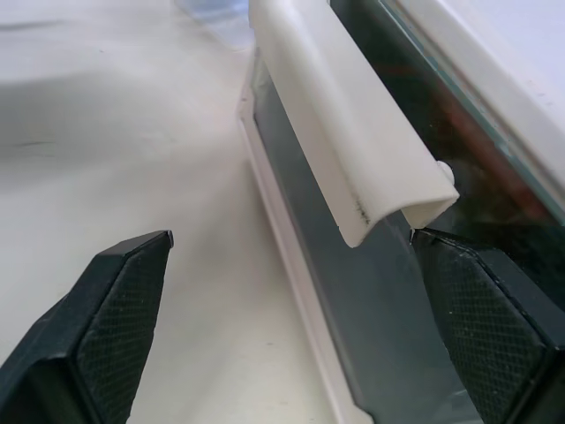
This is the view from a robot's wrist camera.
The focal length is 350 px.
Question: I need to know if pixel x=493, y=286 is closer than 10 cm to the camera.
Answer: yes

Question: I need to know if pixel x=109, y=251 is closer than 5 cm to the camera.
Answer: no

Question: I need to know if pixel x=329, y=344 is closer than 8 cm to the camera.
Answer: no

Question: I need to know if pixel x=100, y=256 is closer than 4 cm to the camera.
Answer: no

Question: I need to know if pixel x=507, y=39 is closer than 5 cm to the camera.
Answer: no

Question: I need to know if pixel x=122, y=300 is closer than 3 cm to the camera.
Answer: no

